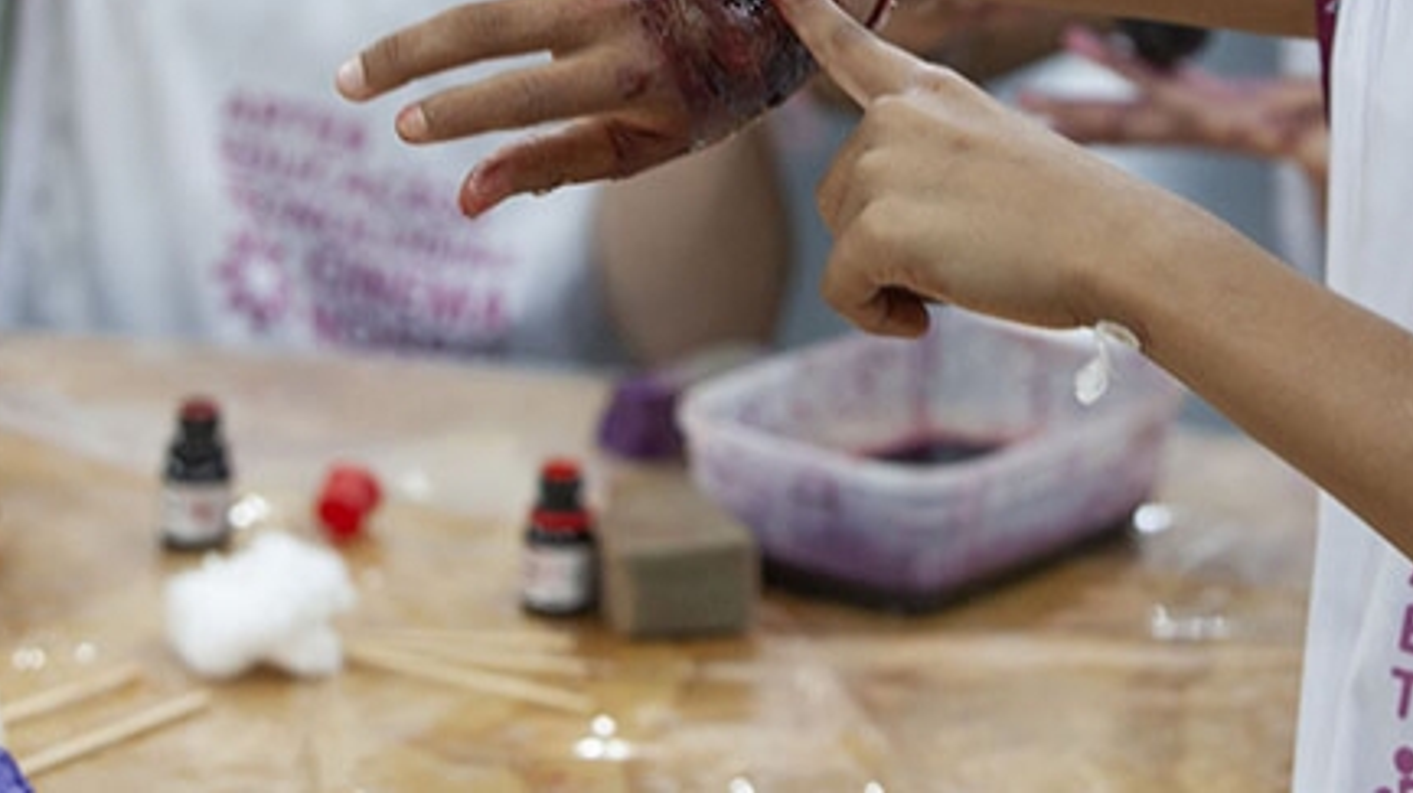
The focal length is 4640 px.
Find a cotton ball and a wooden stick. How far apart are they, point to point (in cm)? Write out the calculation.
Cotton ball: pixel (259, 608), depth ≈ 155.9 cm
Wooden stick: pixel (468, 677), depth ≈ 157.1 cm
Difference across the image ≈ 7.3 cm
Depth difference = 157.1 − 155.9 = 1.2 cm
Total distance = √(difference across the image² + depth difference²) = √(7.3² + 1.2²) = 7.4 cm
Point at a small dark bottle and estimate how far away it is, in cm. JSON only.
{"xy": [559, 546], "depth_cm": 162.2}
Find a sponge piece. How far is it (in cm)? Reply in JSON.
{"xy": [673, 559], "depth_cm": 160.7}
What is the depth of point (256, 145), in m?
2.123
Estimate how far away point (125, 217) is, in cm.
212.5
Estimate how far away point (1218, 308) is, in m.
1.298
